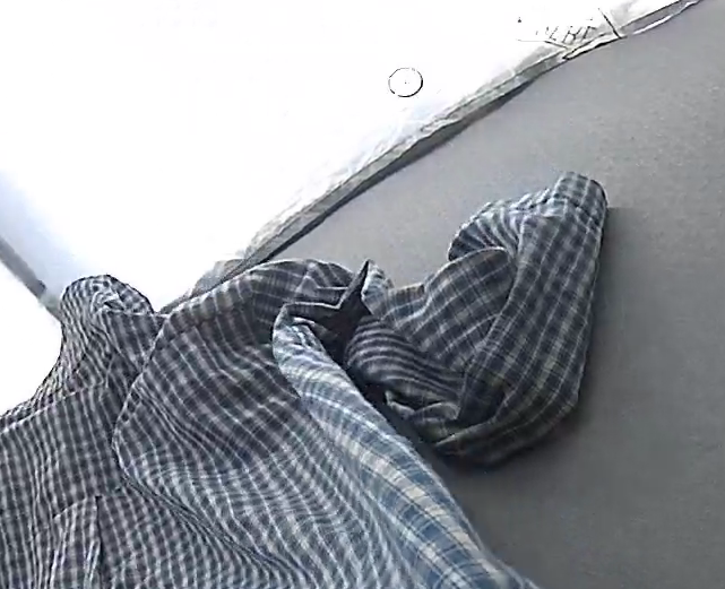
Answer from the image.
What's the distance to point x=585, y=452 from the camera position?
Looks like 324 millimetres.
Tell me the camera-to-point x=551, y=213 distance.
401 millimetres from the camera.
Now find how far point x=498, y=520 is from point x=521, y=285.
I'd say 101 millimetres.
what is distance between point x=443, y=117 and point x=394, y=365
Roughly 339 millimetres.
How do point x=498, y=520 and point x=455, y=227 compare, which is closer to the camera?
That's point x=498, y=520.
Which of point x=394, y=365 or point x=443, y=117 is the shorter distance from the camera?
Point x=394, y=365 is closest.
